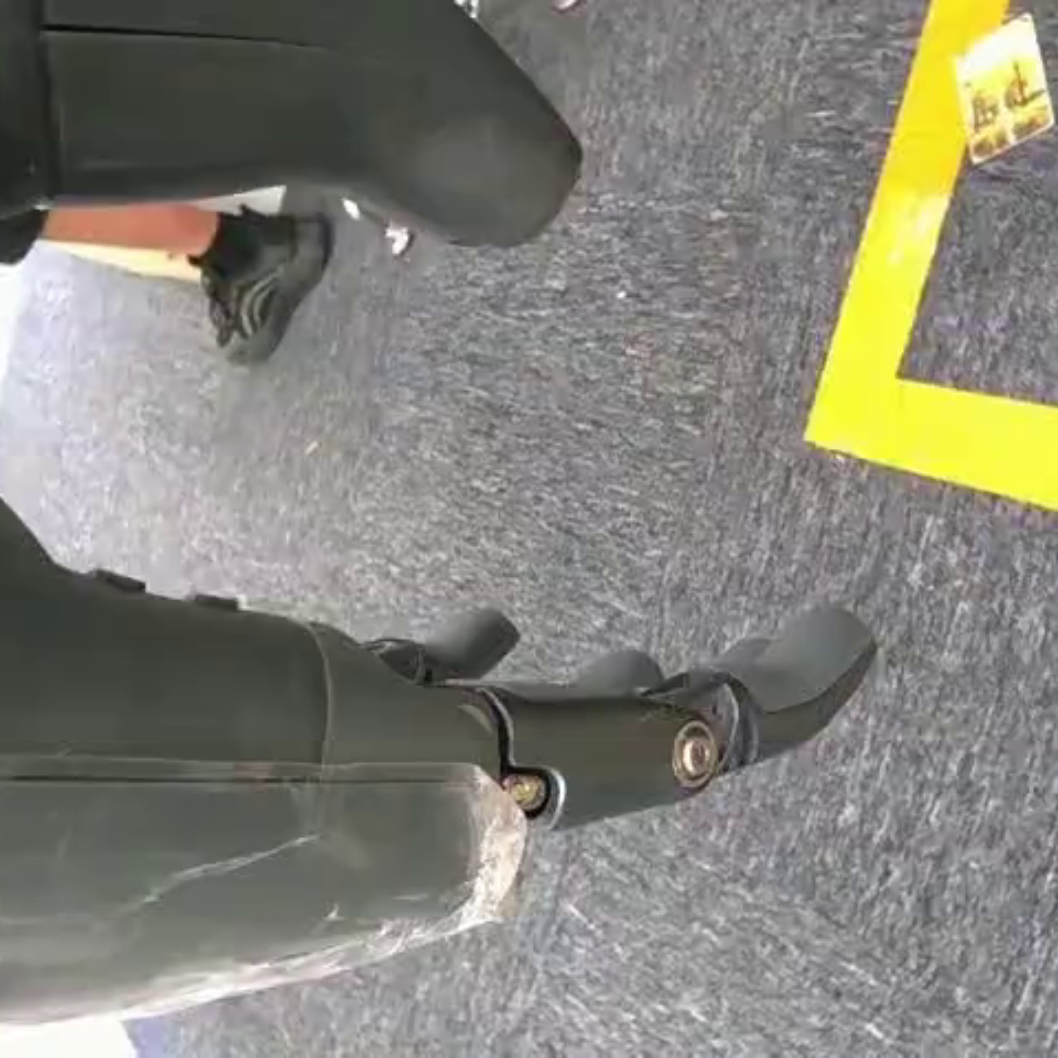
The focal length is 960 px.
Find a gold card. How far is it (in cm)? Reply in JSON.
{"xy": [1010, 115], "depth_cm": 65.4}
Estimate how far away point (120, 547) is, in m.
1.876
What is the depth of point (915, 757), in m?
0.644
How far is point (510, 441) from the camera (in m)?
1.005
